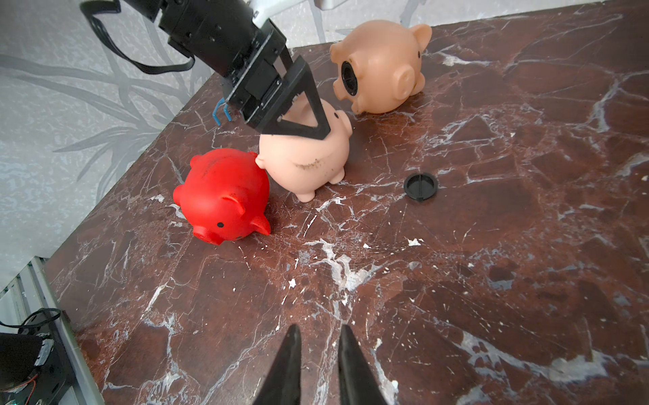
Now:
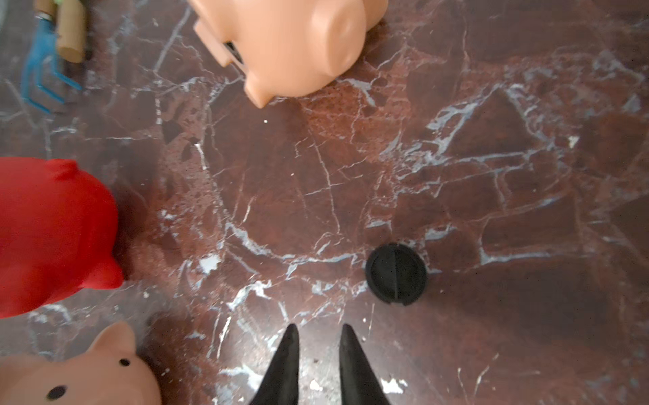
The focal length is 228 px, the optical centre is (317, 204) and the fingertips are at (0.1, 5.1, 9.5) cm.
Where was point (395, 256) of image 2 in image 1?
[421, 178]
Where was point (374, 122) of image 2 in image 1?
[414, 128]
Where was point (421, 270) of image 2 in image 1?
[435, 186]
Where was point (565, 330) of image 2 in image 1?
[511, 209]
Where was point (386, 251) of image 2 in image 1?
[416, 177]
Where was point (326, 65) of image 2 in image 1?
[396, 92]
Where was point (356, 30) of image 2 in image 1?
[410, 81]
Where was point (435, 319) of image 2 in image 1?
[441, 209]
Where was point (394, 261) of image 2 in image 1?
[420, 182]
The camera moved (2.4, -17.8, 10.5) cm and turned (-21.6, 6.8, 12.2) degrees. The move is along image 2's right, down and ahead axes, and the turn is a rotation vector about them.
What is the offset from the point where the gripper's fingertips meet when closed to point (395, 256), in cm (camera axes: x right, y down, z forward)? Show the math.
In image 1: (421, 178)
Lens distortion: small
With the camera's turn undone = (421, 178) rotated by (21.6, -6.8, -12.2) degrees = (384, 65)
Parallax in y = 65 - 256 = -191 px
Pixels from centre = 65 - 204 = -139 px
Depth = (focal length * move down - pixels from centre * move ahead) / parallax = (228 * (-17.8) - (-139) * 10.5) / (-191) = (-4058.4 - (-1459.5)) / (-191) = -2598.9 / (-191) = 13.6 cm
Right of the camera ≈ 4.7 cm
Down from the camera ≈ 2.9 cm
From the fingertips = (right, down, depth) - fingertips = (4.7, 2.9, 13.6) - (0.1, 5.1, 9.5) = (4.6, -2.2, 4.1) cm
Between the fingers? no
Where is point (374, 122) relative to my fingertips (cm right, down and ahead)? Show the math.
In image 1: (414, 128)
Lens distortion: small
With the camera's turn undone = (414, 128) rotated by (21.6, -6.8, -12.2) degrees = (371, -3)
Parallax in y = -3 - 122 = -125 px
Pixels from centre = -3 - 204 = -207 px
Depth = (focal length * move down - pixels from centre * move ahead) / parallax = (228 * (-17.8) - (-207) * 10.5) / (-125) = (-4058.4 - (-2173.5)) / (-125) = -1884.9 / (-125) = 15.1 cm
Right of the camera ≈ 3.8 cm
Down from the camera ≈ -5.0 cm
From the fingertips = (right, down, depth) - fingertips = (3.8, -5.0, 15.1) - (0.1, 5.1, 9.5) = (3.7, -10.1, 5.6) cm
Between the fingers? no
